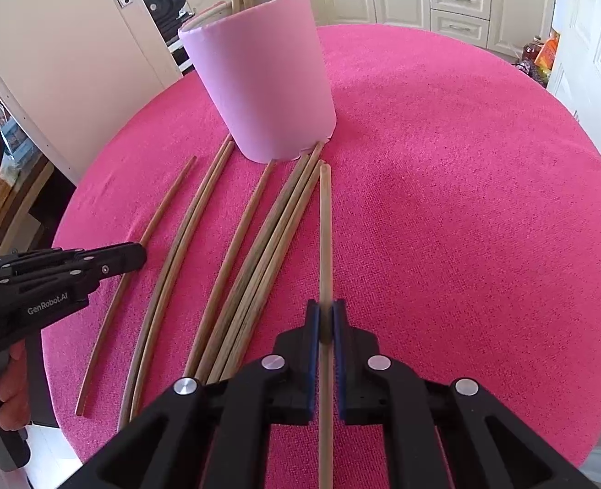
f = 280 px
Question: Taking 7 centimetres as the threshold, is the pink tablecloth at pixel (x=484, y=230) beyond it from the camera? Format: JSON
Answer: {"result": true}

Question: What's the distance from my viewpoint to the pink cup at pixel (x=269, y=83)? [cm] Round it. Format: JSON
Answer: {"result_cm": 14}

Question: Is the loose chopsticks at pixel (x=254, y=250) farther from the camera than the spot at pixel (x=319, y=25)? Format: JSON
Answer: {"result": false}

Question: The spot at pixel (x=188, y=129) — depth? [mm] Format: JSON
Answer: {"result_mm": 265}

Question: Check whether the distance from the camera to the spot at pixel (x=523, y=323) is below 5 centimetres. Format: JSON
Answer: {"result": false}

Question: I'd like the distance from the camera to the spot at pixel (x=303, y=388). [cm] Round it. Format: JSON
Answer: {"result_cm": 7}

